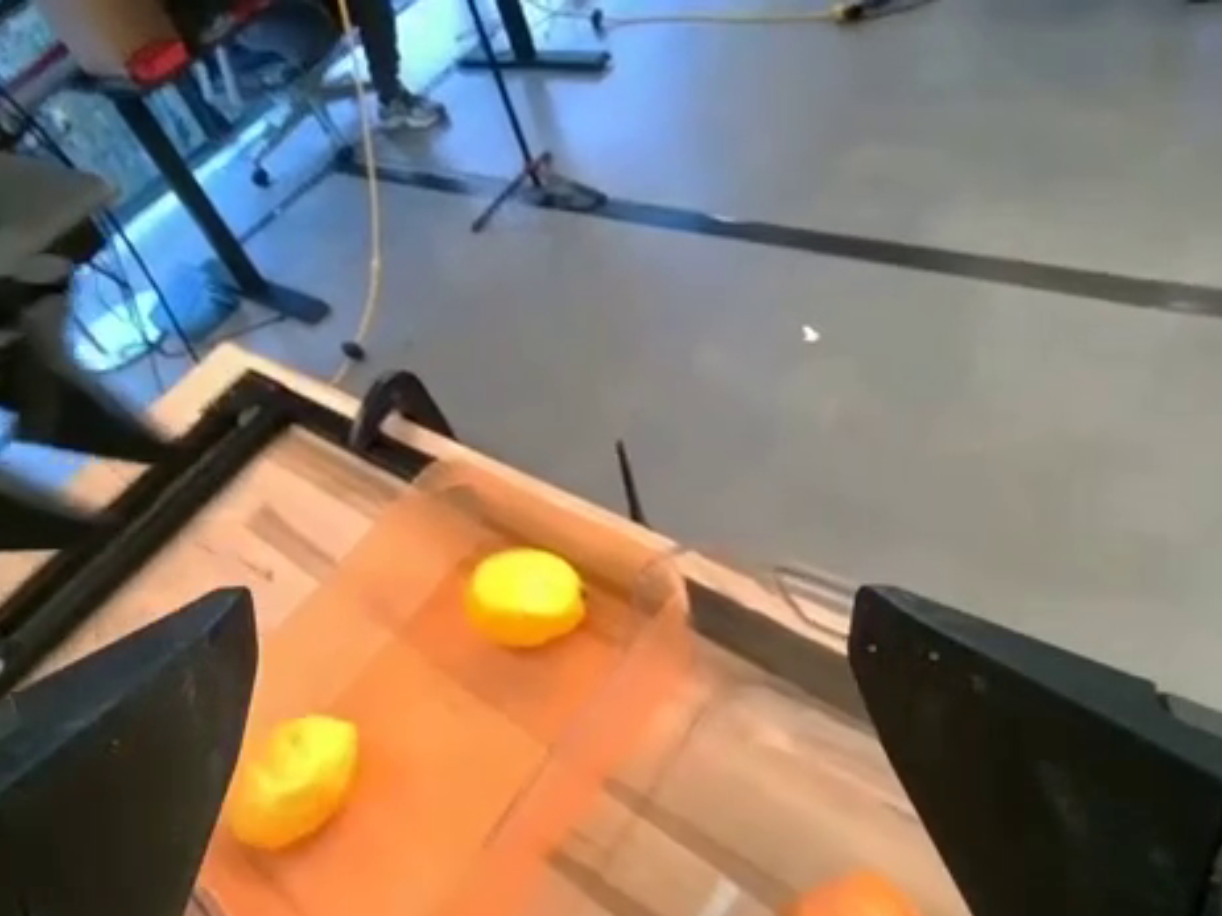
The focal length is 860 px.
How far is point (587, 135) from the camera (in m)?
2.702
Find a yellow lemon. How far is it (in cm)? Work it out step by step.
Position in the image: (296, 777)
Edges: (261, 747), (330, 816)
Span in pixels = √((330 - 261)² + (816 - 747)²) = 98 px
Actual span ≈ 5.1 cm
Depth = focal length × actual span / span in pixels = 860 × 5.1 / 98 = 44.8 cm
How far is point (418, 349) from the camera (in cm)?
227.0
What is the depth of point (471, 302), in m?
2.323
